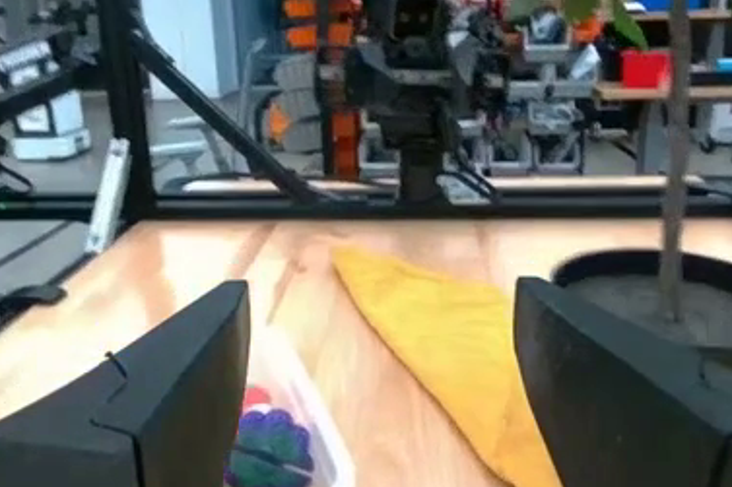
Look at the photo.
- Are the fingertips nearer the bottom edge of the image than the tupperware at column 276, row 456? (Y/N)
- N
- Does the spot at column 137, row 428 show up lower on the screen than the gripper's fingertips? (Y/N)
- Y
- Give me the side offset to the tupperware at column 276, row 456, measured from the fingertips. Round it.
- left: 3cm
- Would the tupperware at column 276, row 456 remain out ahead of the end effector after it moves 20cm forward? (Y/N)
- N
